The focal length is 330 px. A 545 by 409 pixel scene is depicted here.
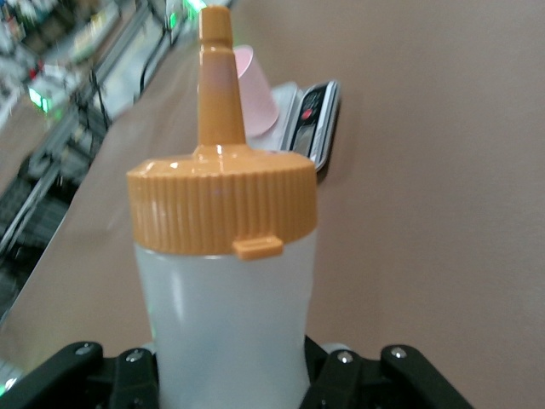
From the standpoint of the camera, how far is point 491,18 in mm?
366

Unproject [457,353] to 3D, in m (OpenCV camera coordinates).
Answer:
(0.127, 0.102, 0.226)

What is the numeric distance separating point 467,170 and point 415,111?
9.9cm

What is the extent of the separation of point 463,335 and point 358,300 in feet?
0.269

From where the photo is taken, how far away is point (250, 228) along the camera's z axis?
7.6 centimetres

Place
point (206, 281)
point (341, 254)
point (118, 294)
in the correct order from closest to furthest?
point (206, 281) < point (341, 254) < point (118, 294)

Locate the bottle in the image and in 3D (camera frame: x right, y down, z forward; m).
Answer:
(226, 298), at (-0.012, 0.023, 0.081)

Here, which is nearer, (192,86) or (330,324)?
(330,324)

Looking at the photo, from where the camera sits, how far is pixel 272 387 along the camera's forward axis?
0.307 feet

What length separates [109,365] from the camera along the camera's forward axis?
0.356ft

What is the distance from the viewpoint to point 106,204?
64.4 centimetres

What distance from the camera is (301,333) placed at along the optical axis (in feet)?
0.381

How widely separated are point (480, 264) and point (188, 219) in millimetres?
249

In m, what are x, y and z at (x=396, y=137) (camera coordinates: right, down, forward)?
(0.130, -0.073, 0.351)

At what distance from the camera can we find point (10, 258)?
1201 mm

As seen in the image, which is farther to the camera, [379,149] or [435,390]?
[379,149]

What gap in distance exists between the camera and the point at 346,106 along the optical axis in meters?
0.418

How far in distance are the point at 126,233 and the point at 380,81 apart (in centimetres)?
45.1
